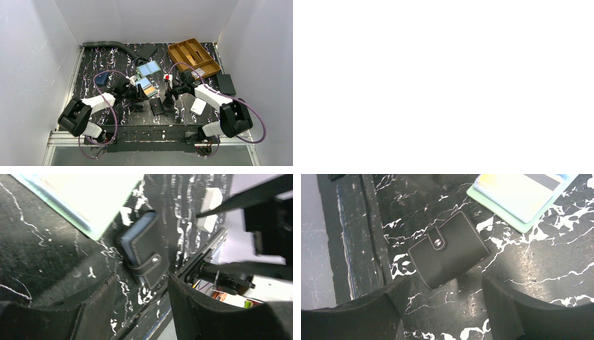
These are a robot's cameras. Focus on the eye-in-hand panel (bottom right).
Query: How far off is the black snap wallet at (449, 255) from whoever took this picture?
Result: roughly 204 millimeters
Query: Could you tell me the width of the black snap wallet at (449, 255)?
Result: roughly 101 millimeters
